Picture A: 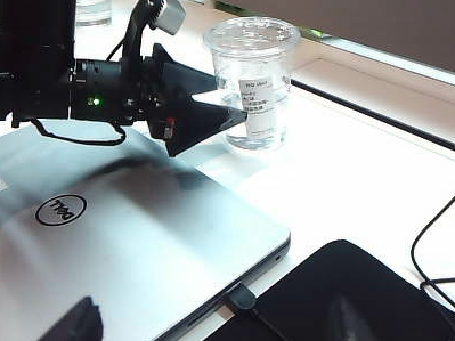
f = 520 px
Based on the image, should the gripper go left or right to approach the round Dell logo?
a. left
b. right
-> a
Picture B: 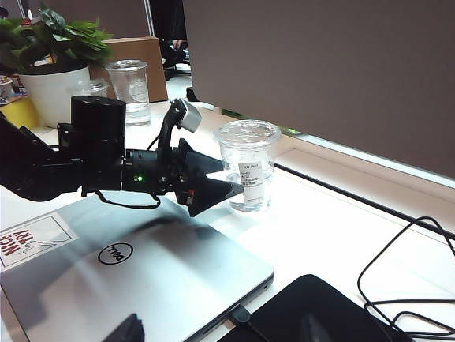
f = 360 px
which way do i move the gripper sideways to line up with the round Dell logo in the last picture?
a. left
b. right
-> a
